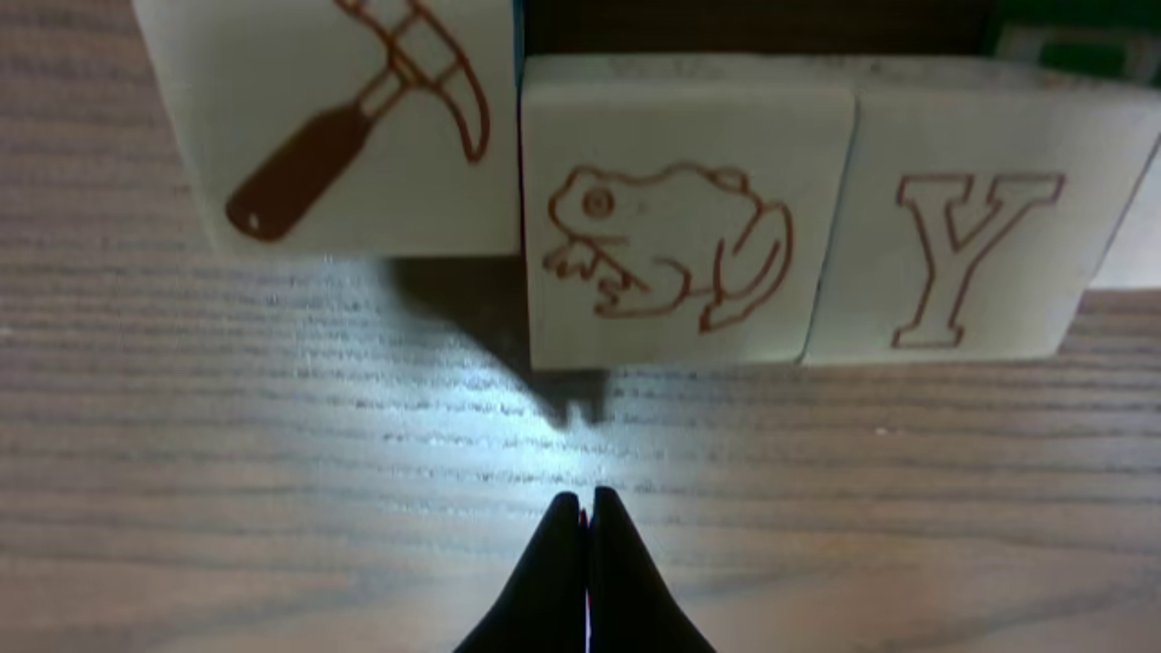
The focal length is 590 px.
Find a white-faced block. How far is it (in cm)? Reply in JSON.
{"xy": [340, 98], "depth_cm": 5.0}
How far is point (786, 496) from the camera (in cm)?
11.5
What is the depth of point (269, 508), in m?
0.110
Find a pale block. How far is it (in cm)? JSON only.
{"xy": [1002, 153], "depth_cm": 5.5}
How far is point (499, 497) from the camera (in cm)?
11.1
